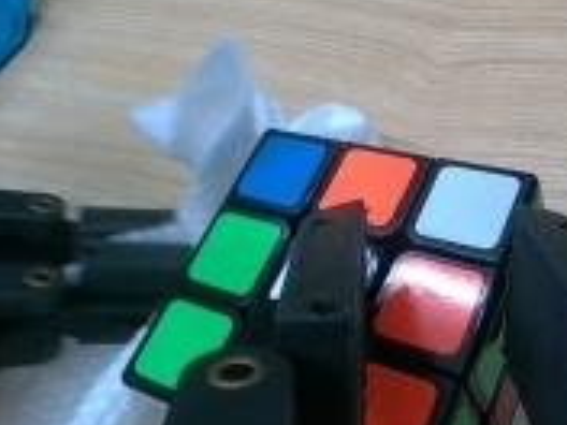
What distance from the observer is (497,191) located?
0.096m

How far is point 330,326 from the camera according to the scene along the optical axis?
0.070 metres

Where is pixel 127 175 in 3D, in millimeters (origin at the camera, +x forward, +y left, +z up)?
(237, 50, 12)

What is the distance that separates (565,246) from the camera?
81mm

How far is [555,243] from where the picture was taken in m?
0.082

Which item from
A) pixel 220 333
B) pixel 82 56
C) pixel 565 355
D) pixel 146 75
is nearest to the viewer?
pixel 565 355

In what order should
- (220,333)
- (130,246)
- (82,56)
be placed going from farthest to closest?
(82,56), (130,246), (220,333)

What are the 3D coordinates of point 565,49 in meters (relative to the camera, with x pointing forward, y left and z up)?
(0.194, -0.081, 0.047)

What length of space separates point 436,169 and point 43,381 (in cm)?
14.2

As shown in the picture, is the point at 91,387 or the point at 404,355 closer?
the point at 404,355

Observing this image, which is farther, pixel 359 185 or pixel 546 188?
pixel 546 188

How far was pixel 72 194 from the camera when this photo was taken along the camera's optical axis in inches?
9.58

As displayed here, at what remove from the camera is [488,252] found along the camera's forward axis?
3.61 inches

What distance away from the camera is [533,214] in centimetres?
9.0

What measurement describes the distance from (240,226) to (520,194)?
43 millimetres

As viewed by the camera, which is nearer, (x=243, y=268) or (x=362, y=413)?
(x=362, y=413)

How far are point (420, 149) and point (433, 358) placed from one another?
11.5 centimetres

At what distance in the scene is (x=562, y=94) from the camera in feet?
0.608

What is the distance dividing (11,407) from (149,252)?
0.251 ft

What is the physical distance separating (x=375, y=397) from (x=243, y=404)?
2.9 cm

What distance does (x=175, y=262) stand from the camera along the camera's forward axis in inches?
6.09

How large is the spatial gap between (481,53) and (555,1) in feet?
0.093

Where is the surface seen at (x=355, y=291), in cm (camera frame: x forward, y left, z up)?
(7.5, -0.8, -0.9)
